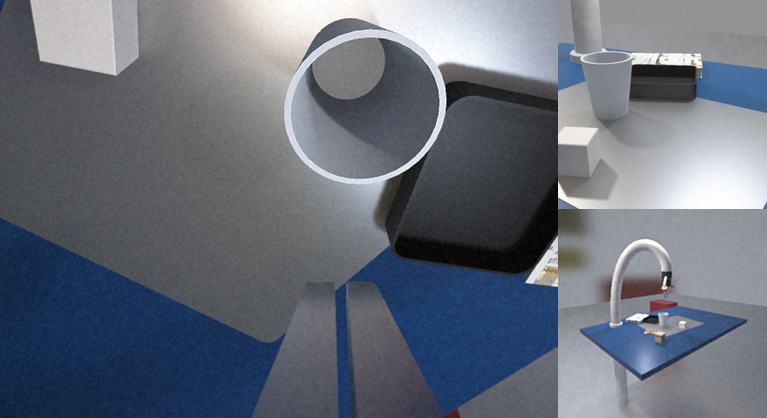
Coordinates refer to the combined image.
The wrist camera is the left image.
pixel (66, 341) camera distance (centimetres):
42.5
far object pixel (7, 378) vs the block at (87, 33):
pixel (7, 378)
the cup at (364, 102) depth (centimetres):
25.2
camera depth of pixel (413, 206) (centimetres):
30.7
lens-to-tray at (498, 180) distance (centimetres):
29.0
